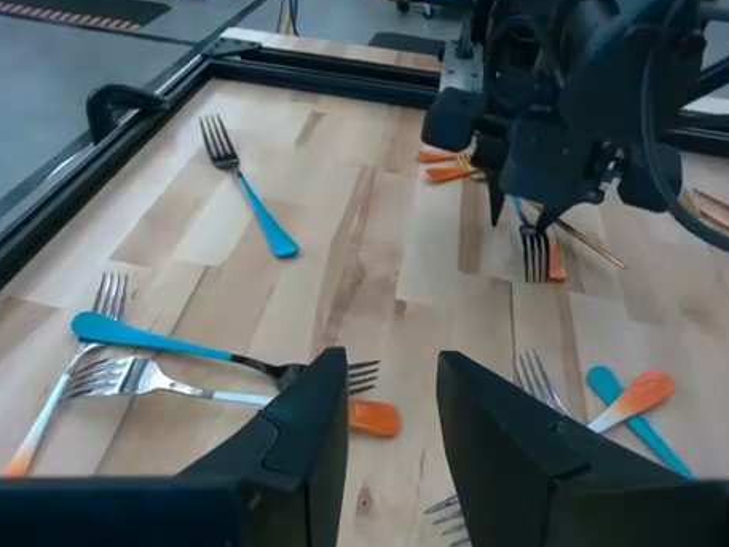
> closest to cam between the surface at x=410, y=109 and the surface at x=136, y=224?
The surface at x=136, y=224
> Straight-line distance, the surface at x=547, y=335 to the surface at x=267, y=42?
58.0 centimetres
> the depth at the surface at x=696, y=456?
31.1 centimetres
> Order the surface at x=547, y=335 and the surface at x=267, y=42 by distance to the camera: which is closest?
The surface at x=547, y=335
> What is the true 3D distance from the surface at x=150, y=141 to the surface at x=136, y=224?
13.5 centimetres
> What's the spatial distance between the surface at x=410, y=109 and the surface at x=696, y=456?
45.6 centimetres
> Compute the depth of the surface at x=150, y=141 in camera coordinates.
51.1 centimetres
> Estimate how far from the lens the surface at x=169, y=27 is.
302.9 centimetres
